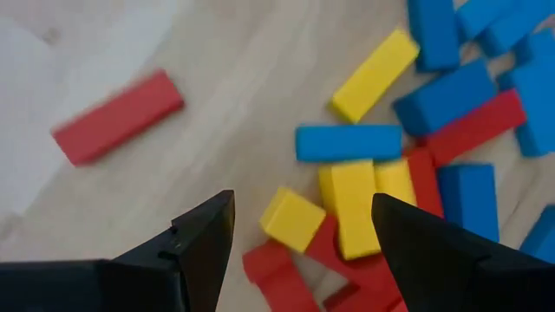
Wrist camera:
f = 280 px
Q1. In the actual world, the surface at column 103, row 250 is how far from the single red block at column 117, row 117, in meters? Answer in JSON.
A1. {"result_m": 0.089}

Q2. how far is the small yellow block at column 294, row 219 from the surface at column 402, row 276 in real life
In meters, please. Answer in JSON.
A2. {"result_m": 0.093}

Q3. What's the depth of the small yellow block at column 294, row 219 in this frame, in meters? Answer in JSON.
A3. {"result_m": 0.175}

